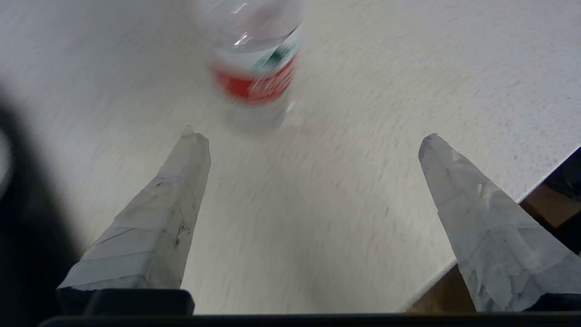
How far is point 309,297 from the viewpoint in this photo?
199mm

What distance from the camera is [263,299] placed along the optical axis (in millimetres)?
196

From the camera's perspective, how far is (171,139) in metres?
0.242

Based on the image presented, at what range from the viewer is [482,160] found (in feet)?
0.833

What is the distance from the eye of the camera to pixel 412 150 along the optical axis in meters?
0.253
